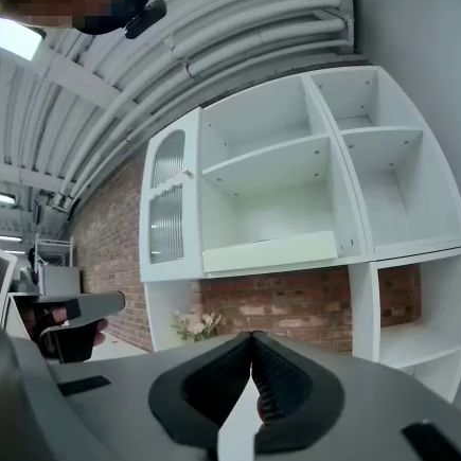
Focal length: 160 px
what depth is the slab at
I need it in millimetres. 345 millimeters
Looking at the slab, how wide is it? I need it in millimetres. 58 millimeters
